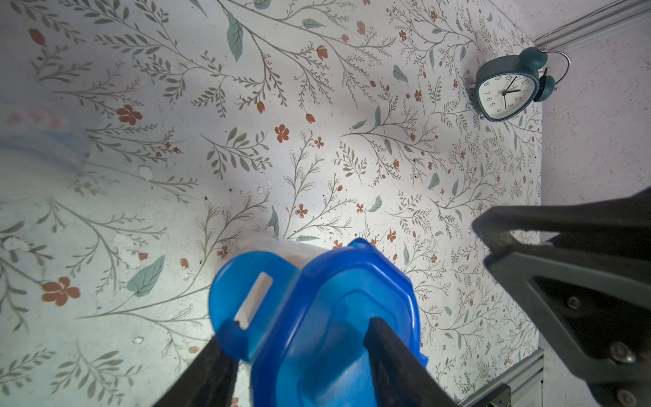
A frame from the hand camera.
the spot at pixel (x=497, y=342) distance from viewpoint	17.0 in.
the spot at pixel (x=506, y=130) to the spot at pixel (x=270, y=70) depth separation	8.6 in.
estimated depth of the spot at pixel (x=240, y=346)	3.1 in.
